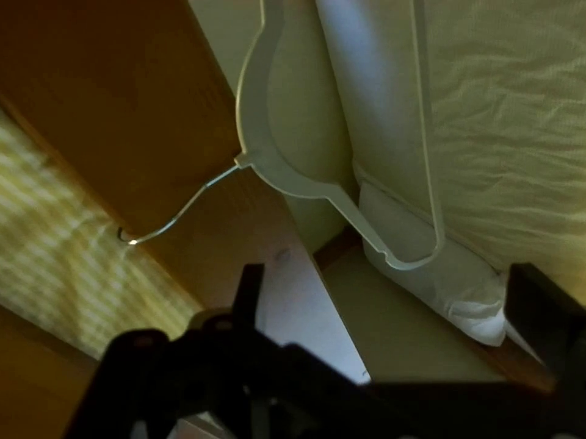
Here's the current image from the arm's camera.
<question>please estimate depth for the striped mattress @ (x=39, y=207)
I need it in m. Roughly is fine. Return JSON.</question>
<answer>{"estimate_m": 0.24}</answer>
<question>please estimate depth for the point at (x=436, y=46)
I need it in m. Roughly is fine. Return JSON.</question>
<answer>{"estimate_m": 1.06}</answer>
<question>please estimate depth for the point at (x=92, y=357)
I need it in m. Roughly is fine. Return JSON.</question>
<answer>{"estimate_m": 0.33}</answer>
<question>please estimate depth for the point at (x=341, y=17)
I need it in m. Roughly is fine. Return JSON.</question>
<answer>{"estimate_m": 1.32}</answer>
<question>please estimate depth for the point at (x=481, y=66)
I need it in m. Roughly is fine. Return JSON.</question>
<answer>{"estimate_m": 0.97}</answer>
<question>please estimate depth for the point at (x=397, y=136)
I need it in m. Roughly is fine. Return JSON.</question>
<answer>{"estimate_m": 1.50}</answer>
